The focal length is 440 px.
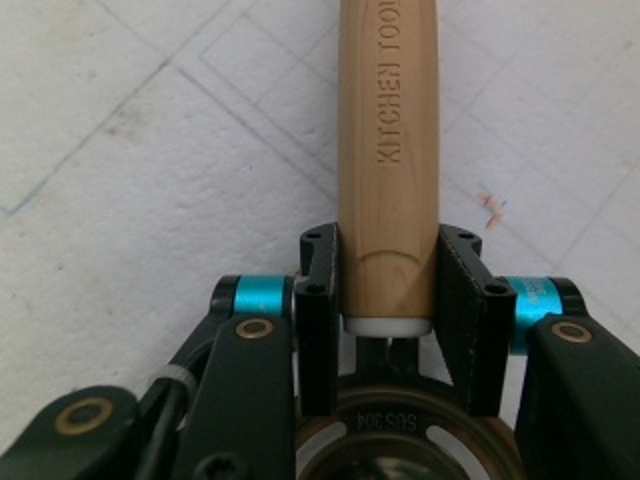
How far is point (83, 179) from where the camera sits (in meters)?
0.126

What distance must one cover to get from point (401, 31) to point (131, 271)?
9.0cm

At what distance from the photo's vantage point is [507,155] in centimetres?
12.0

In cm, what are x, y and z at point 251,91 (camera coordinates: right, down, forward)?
(-2.0, -4.4, 12.8)

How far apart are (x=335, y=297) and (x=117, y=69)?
0.345 ft

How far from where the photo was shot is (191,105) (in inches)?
5.05

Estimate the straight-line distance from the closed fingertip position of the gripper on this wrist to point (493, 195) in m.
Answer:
0.038

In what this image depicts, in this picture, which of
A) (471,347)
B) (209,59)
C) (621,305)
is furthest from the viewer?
(209,59)

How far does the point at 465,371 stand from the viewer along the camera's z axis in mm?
74

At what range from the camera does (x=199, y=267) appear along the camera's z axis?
0.119 metres

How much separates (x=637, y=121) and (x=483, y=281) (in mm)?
91

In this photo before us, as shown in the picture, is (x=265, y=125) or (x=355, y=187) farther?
(x=265, y=125)

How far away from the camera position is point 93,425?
0.053 metres

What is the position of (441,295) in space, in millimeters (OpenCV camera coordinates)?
(24, 11, 83)

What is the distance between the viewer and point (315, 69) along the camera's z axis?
128 mm

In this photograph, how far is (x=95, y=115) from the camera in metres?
0.129

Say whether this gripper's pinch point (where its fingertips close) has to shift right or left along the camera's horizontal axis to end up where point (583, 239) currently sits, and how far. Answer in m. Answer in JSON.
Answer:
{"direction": "right", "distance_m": 0.056}

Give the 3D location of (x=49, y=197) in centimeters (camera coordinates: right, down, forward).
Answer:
(-7.6, -1.2, 12.5)

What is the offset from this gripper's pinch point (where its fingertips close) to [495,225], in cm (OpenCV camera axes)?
(3.2, -1.2, 0.4)

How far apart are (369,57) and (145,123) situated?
0.241 feet

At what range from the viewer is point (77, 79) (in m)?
0.132

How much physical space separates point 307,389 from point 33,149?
110 millimetres

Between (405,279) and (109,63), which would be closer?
(405,279)

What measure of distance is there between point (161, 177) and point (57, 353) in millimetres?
54

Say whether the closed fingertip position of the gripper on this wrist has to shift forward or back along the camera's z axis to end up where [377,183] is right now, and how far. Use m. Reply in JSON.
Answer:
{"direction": "back", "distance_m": 0.031}

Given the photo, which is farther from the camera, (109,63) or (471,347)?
(109,63)

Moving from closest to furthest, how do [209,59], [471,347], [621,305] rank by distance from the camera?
[471,347] → [621,305] → [209,59]
